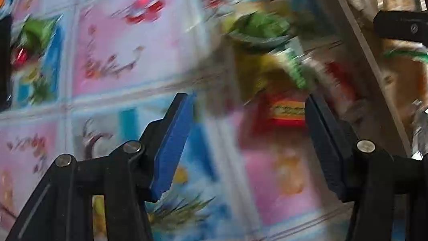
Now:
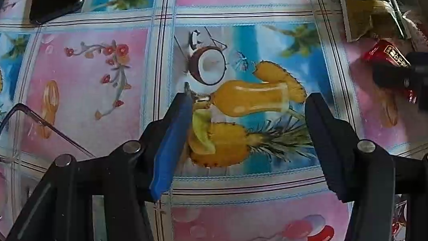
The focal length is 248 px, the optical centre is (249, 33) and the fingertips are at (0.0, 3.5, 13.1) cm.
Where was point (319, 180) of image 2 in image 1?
out of view
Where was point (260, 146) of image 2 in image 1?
[151, 225]
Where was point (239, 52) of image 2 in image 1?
[125, 136]
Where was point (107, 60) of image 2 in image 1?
[34, 152]
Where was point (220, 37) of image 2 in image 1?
[109, 124]
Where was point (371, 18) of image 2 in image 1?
[262, 76]
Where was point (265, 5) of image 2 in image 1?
[145, 82]
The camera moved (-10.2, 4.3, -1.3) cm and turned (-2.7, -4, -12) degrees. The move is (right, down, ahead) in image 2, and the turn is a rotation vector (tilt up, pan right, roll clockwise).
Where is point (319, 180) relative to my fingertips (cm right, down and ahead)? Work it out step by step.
Same point in image 1: out of view, so can't triangulate
Depth by eye ≈ 15.3 cm
Right of the camera ≈ 5.2 cm
Down from the camera ≈ 10.7 cm
Offset = (right, down, depth) - fingertips = (5.2, 10.7, 15.3) - (0.0, 3.5, 13.1) = (5.2, 7.2, 2.2) cm
Is that point where the fingertips would close? no
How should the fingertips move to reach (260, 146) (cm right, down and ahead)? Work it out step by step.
Same point in image 1: (151, 225)
Lens distortion: too large to triangulate
Depth by eye ≈ 16.5 cm
Right of the camera ≈ 0.8 cm
Down from the camera ≈ 8.1 cm
Offset = (right, down, depth) - fingertips = (0.8, 8.1, 16.5) - (0.0, 3.5, 13.1) = (0.8, 4.6, 3.4) cm
Is that point where the fingertips would close? no
